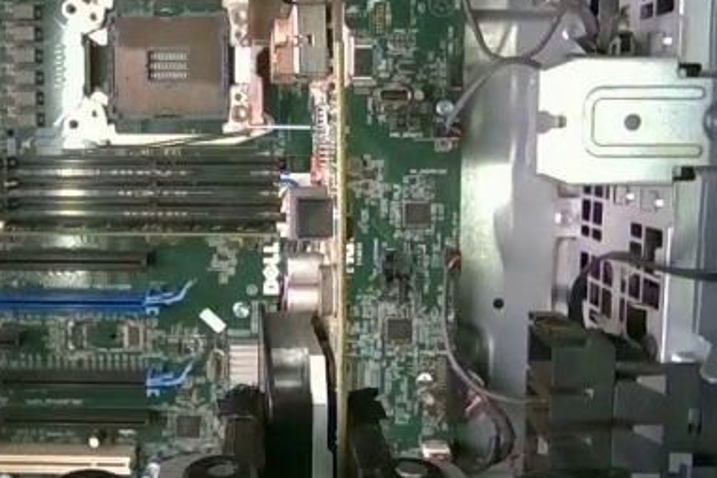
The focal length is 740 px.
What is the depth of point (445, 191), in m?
0.365
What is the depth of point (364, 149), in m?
0.365
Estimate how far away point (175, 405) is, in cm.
37.8
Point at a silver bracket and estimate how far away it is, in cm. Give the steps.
Location: (623, 121)
Edges: (649, 59), (649, 183)
Apparent size = 183 - 59 = 124 px
Actual size ≈ 4.7 cm
Depth = focal length * actual size / apparent size = 740 * 4.7 / 124 = 28.0 cm
